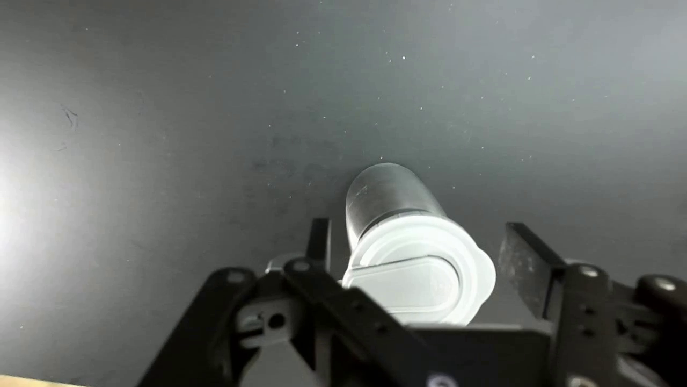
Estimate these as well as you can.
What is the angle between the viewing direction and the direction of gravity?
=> 11°
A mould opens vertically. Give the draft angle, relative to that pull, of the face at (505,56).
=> 90°
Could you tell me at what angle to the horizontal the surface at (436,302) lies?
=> 5°
